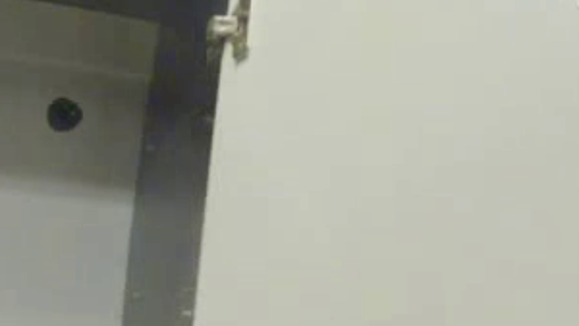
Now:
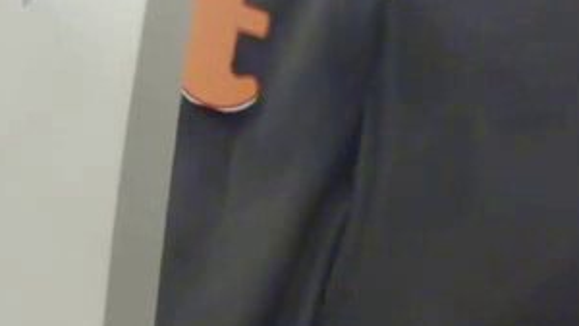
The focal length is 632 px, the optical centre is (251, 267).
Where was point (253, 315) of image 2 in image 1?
out of view
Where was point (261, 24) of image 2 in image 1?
hidden
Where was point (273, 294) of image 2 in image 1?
hidden
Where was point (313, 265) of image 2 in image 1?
hidden
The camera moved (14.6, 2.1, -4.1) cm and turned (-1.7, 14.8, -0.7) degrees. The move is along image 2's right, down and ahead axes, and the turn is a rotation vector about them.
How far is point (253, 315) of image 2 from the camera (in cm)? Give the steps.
Match in image 1: out of view, so can't triangulate
Depth ≈ 106.6 cm
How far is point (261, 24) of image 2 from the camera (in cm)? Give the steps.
Match in image 1: hidden, so can't triangulate
Depth ≈ 106.0 cm
